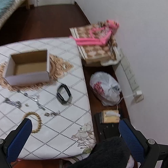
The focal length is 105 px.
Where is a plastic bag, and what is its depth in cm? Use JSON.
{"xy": [105, 88], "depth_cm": 71.6}
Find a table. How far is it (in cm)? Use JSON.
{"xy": [69, 79], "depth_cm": 41.8}
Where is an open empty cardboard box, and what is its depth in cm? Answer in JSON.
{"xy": [28, 69], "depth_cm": 41.7}
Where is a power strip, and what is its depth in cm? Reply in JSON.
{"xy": [131, 76], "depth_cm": 68.0}
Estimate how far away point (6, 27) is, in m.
1.26
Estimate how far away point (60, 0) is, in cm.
169.2
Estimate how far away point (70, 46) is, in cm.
50.5
